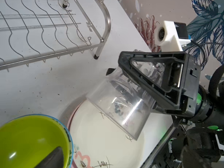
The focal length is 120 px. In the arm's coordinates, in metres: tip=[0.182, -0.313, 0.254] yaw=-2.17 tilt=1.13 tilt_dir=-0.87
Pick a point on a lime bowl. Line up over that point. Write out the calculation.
Lime bowl: at (19, 150)
Spot straight below the gripper: (74, 162)
Error right in the picture ≈ -0.082 m
Error up in the picture ≈ 0.015 m
Picture right, in the arm's axes = (cos(yaw), sin(yaw)) = (cos(-2.17), sin(-2.17)) = (-0.564, -0.826)
Picture up, in the arm's axes = (-sin(yaw), cos(yaw)) = (0.826, -0.564)
Move = error right × picture right + error up × picture up = -0.082 × (-0.564, -0.826) + 0.015 × (0.826, -0.564) = (0.059, 0.059) m
Goal = tip + move = (0.182, -0.313) + (0.059, 0.059) = (0.241, -0.254) m
Distance to move = √(0.059² + 0.059²) = 0.083 m
Lined up to begin with (within 0.02 m)? 0.083 ≥ 0.02, so no
